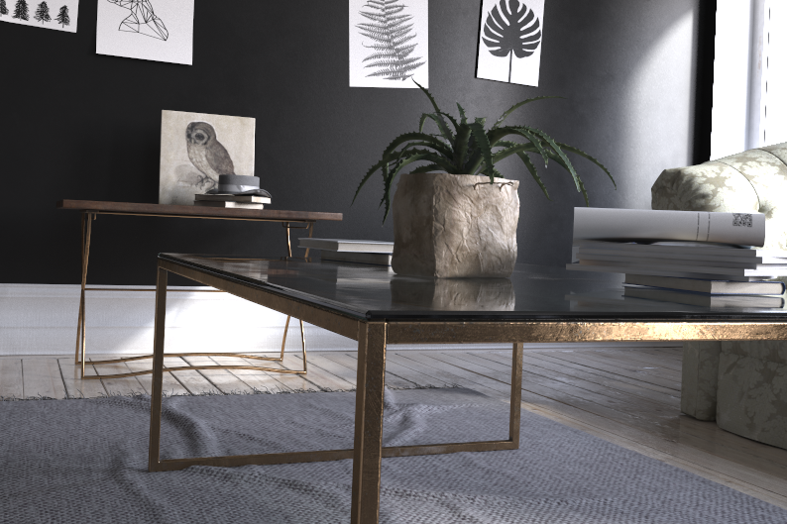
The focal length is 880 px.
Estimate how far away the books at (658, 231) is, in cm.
166.5
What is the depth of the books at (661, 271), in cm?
164.4
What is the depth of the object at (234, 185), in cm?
387.7
